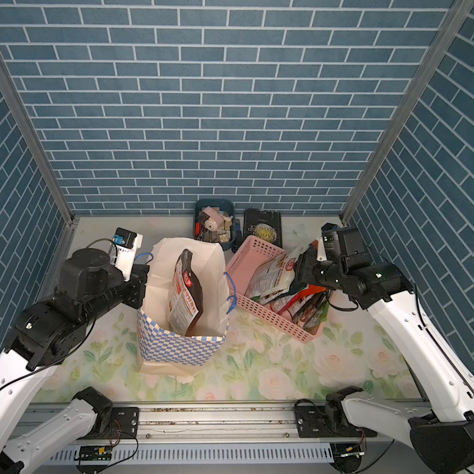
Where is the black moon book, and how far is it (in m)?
(251, 218), 1.222 m
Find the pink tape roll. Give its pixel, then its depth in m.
(215, 221), 1.117 m
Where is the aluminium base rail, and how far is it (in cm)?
(249, 433), 74.3 cm
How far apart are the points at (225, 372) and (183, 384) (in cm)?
12.4
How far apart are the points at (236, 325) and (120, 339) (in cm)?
37.1
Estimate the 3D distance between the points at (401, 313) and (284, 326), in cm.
45.7
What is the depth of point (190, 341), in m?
0.632
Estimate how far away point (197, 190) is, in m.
1.185
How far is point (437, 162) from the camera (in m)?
0.808
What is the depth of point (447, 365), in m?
0.416
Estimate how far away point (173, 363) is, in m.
0.742
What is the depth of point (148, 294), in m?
0.963
